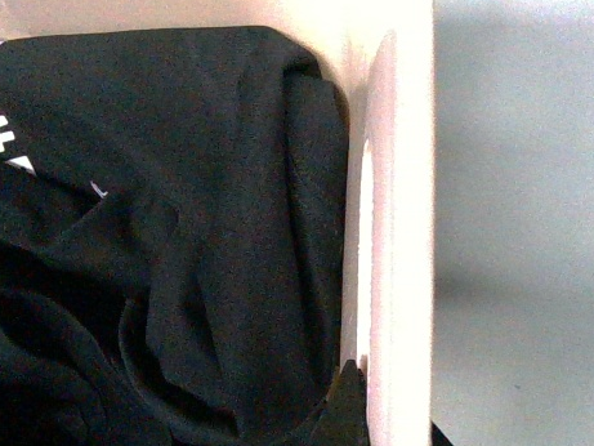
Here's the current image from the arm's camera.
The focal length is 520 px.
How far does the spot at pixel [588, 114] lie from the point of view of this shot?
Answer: 311 millimetres.
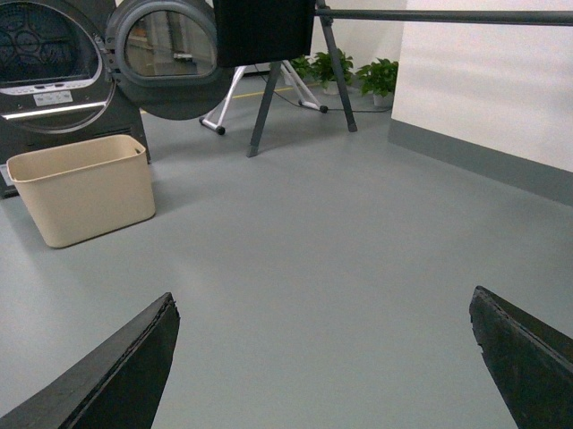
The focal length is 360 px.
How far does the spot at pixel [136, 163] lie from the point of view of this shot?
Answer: 1069 millimetres.
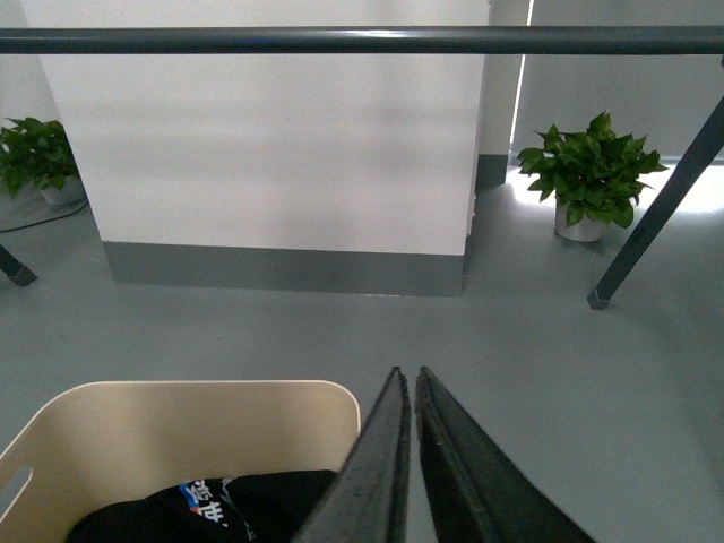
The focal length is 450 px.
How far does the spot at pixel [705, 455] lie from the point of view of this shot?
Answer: 711 millimetres.
